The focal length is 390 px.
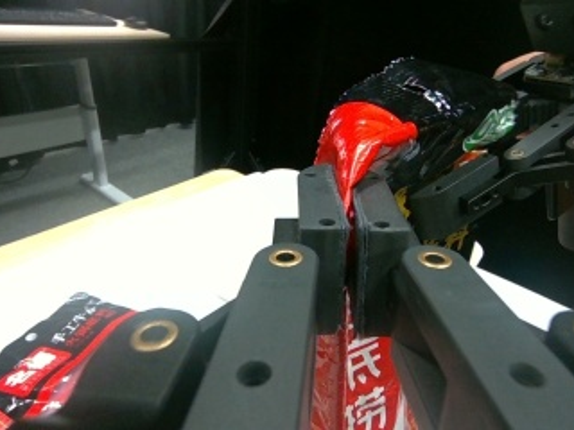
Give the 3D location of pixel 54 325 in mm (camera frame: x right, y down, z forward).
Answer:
(-194, 93, 339)

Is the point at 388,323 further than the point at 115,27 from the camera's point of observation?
No

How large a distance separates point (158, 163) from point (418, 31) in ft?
5.173

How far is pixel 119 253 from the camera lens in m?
0.442

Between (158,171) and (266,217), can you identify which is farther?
(158,171)

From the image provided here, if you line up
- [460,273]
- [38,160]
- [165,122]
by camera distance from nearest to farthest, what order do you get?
[460,273] < [38,160] < [165,122]

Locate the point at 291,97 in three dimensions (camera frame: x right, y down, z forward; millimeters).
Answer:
(17, -406, 1349)

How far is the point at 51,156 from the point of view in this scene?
6.927ft

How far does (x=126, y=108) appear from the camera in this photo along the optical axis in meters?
2.293

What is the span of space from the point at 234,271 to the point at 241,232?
0.262 ft

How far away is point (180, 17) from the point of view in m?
2.234

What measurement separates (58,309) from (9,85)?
1.896m

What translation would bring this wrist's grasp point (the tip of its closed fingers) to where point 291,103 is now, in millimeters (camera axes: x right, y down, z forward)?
(5, -386, 1252)

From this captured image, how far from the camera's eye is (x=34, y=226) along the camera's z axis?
158.4 cm

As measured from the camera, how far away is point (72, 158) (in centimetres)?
212.2

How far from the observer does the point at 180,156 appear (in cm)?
223.4

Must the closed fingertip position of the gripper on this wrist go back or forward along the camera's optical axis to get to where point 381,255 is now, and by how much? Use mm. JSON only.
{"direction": "back", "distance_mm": 26}

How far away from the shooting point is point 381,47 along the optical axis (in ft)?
3.363

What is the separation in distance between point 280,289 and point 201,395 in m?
0.024

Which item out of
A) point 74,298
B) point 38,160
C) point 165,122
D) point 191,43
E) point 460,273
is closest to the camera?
point 460,273

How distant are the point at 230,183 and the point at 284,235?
52.3 centimetres

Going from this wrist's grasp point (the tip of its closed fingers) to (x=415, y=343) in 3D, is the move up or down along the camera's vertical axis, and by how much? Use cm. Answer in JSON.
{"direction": "down", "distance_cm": 2.9}

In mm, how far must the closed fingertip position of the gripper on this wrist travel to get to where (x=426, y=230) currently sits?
64

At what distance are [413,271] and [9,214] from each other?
194.9 cm

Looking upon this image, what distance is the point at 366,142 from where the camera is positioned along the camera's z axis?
0.112 m

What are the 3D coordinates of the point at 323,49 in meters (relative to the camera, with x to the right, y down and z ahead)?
(0.112, -0.501, 1.169)

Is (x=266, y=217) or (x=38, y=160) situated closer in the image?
(x=266, y=217)
